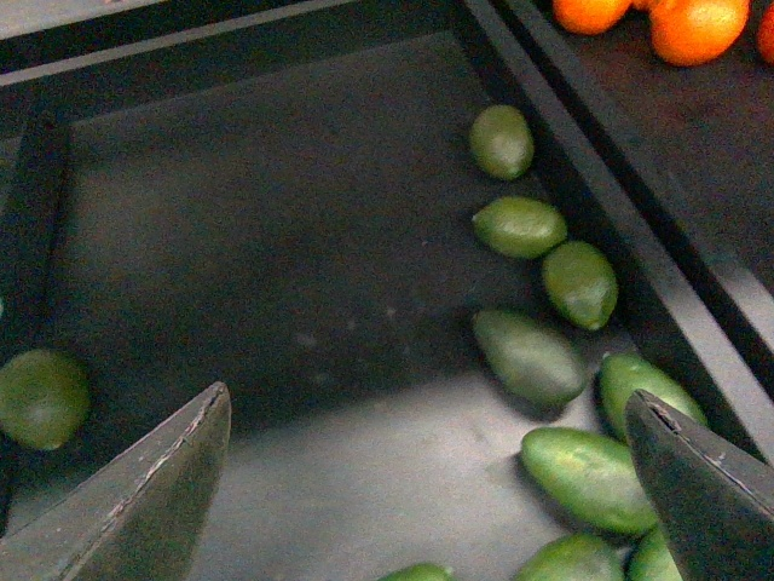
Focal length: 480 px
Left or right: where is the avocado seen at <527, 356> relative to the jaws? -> right
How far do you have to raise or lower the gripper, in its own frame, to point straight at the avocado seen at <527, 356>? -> 14.3 cm down
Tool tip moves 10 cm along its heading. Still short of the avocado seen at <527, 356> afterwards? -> yes
